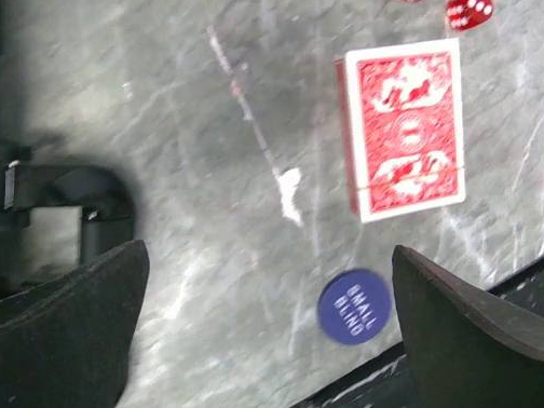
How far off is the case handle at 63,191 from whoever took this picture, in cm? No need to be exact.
Along the camera's viewing axis, the case handle at 63,191 is 20 centimeters out.

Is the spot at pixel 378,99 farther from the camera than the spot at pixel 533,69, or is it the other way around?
Seen from the camera, of the spot at pixel 378,99 and the spot at pixel 533,69 the further one is the spot at pixel 533,69.

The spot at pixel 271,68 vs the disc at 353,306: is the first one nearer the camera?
yes

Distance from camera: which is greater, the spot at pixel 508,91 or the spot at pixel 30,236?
In this photo, of the spot at pixel 508,91 and the spot at pixel 30,236, the more distant one is the spot at pixel 508,91.

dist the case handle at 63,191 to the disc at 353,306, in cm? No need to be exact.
Measured in 3D, the distance from the case handle at 63,191 to the disc at 353,306 is 17 centimeters.

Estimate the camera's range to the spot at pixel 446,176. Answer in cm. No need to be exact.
The spot at pixel 446,176 lies at roughly 26 centimeters from the camera.

